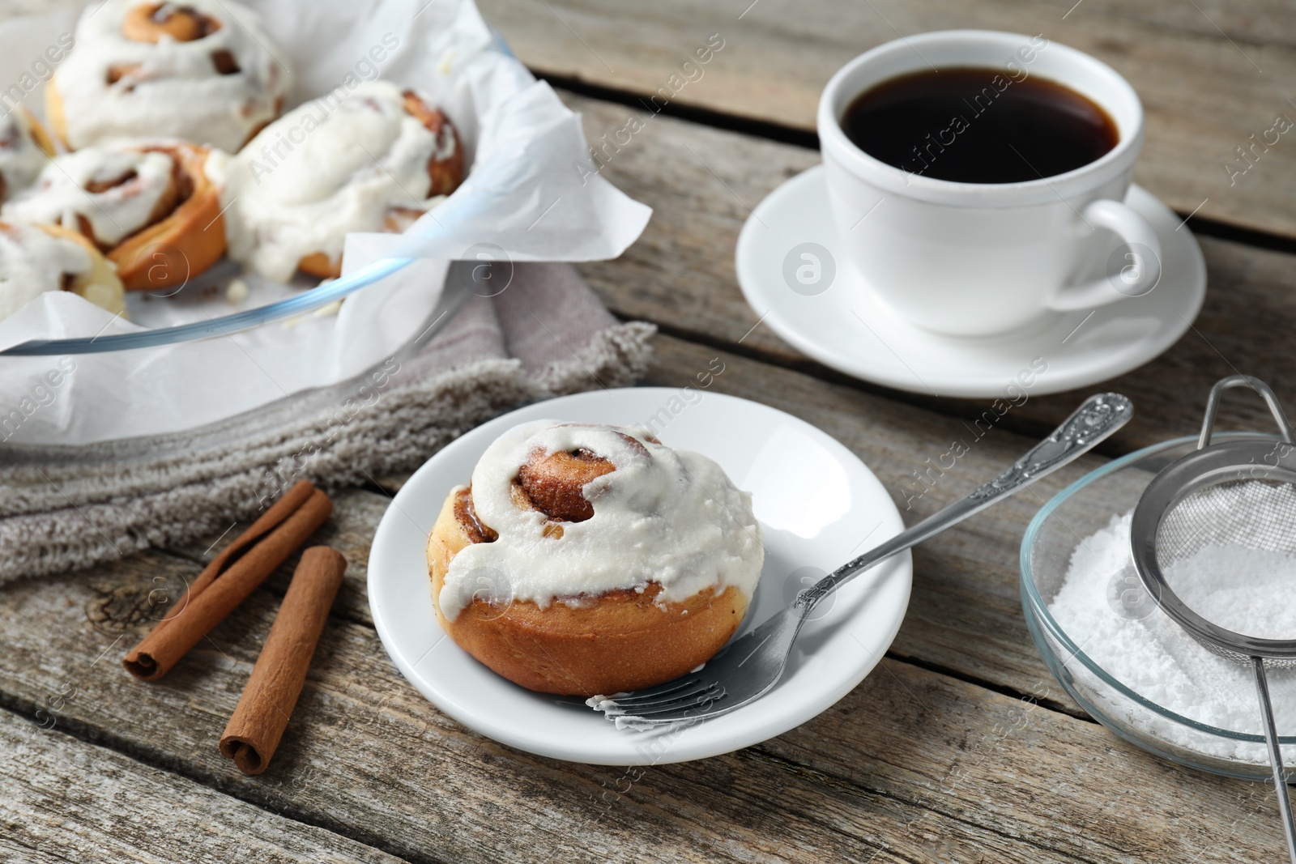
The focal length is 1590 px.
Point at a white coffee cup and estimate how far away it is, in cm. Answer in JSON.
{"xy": [989, 222], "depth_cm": 49.4}
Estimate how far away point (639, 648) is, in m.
0.414
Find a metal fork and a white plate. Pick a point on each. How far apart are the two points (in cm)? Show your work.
Metal fork: pixel (781, 630), depth ≈ 42.8 cm
White plate: pixel (797, 551), depth ≈ 46.2 cm
Offset in the image plane ≈ 2.0 cm
Depth offset = 46.2 − 42.8 = 3.4 cm
Total distance = √(offset in the image plane² + depth offset²) = √(2.0² + 3.4²) = 3.9 cm
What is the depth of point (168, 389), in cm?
52.0
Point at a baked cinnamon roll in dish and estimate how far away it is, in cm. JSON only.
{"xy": [593, 559], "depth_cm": 41.6}
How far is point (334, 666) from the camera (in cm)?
45.5
